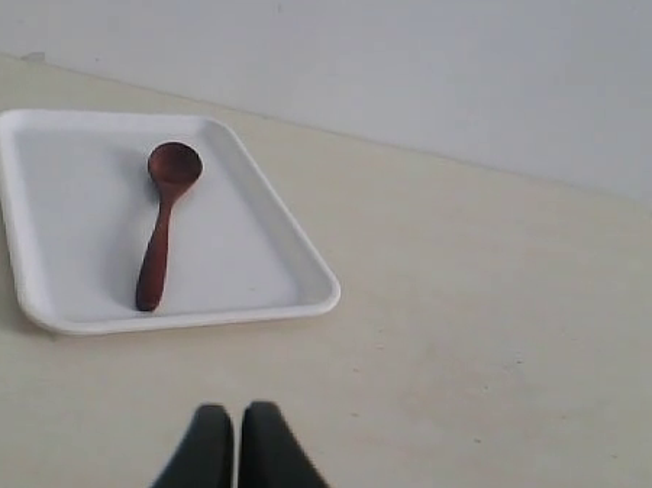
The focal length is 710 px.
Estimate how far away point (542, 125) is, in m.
0.642
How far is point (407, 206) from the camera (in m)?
0.585
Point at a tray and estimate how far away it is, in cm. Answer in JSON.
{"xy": [77, 193], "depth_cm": 49.5}
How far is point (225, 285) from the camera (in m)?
0.445
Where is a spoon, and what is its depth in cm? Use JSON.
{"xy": [174, 164], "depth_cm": 52.0}
